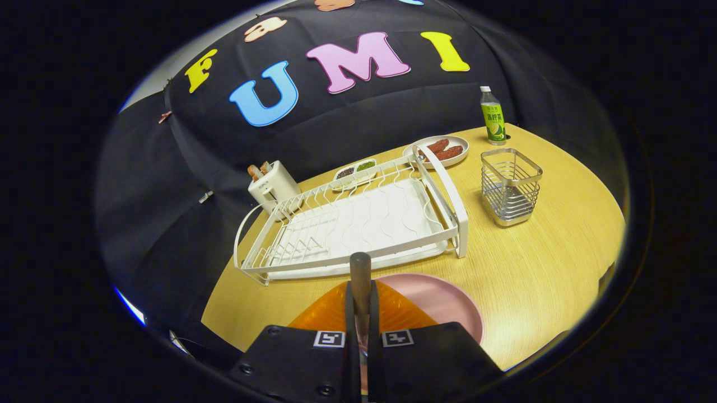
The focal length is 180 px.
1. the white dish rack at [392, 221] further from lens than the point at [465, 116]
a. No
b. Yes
a
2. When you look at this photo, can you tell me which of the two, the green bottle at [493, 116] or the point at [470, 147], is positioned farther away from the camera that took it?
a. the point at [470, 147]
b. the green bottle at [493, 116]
a
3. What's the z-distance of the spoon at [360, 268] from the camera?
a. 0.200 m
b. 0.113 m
b
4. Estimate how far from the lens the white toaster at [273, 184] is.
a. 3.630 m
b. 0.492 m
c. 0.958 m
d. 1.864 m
b
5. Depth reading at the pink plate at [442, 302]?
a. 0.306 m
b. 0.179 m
b
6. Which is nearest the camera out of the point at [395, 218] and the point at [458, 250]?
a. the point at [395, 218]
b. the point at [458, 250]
b
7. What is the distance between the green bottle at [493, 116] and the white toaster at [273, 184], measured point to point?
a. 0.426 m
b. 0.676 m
b
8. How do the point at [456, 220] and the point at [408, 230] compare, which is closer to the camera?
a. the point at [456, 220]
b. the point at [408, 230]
a
